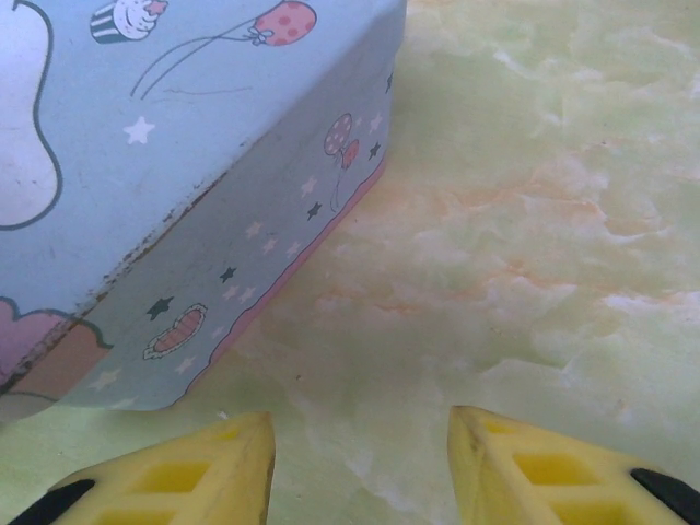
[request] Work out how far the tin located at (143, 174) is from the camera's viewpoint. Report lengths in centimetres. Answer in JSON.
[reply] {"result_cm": 7.8}
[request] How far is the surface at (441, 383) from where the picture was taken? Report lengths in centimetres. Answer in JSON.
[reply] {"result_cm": 13.5}
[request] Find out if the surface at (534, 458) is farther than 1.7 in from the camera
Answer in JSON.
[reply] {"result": true}
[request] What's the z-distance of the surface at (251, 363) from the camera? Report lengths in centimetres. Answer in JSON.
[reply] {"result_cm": 13.9}
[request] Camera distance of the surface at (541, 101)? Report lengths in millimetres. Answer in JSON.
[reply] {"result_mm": 171}
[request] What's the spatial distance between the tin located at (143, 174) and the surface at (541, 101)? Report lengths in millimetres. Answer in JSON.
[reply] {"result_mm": 156}
